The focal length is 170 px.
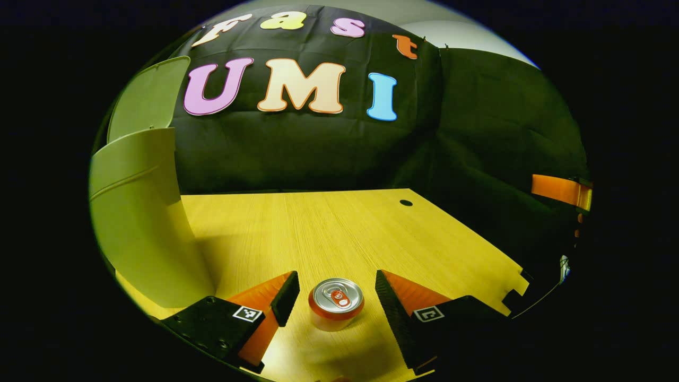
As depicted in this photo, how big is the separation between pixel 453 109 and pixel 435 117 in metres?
0.124

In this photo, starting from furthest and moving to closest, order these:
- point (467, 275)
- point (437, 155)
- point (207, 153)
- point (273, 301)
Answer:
point (437, 155) > point (207, 153) > point (467, 275) > point (273, 301)

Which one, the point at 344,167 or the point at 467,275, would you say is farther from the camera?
the point at 344,167

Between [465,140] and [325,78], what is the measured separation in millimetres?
714

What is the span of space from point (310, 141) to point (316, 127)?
70mm

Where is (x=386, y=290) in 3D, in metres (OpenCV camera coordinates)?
(0.037, 0.088, 0.108)

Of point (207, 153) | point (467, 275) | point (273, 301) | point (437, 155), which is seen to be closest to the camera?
point (273, 301)

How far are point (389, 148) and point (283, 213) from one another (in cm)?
57.3

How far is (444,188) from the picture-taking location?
2.416ft

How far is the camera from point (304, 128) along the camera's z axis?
596 mm

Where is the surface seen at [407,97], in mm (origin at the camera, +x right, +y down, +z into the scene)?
(322, -507, 624)

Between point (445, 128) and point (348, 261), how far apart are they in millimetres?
837

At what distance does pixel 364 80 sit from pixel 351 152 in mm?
378

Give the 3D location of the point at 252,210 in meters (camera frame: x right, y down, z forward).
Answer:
(-0.231, 0.056, 0.403)

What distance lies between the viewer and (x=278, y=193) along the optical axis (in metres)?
0.517

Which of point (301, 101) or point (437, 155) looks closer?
point (301, 101)

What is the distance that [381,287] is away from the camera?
0.124 m

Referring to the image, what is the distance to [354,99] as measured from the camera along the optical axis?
591 mm

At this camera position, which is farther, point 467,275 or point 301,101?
point 301,101

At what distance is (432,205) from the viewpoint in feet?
1.807

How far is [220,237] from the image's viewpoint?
28.1 cm

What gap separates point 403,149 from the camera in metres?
0.750

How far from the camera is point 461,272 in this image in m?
0.247
